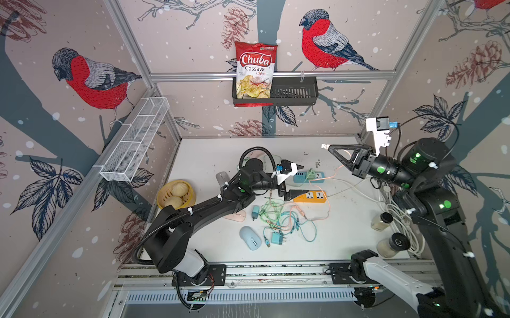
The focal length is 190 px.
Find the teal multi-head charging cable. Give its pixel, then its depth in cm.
(280, 227), 85.4 cm
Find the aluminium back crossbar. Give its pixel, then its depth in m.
(273, 74), 0.891 m
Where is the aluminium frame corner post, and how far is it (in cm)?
(120, 22), 75.6 cm
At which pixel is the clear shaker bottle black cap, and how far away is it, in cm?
(381, 223), 81.2 cm
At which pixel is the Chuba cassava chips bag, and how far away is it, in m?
(255, 62), 0.844 m
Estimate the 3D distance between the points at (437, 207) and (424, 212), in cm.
2.3
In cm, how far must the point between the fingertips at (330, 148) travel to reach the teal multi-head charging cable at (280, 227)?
49.4
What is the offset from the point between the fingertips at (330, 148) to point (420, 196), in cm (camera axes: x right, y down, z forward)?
14.2, 10.2, -11.8
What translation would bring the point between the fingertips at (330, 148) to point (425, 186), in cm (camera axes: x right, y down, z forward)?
16.6, 8.4, -10.3
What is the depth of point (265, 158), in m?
1.113
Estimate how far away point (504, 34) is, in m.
0.524
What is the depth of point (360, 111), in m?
1.142
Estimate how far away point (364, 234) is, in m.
0.845
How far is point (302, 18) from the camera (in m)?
0.806
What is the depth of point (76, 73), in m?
0.610
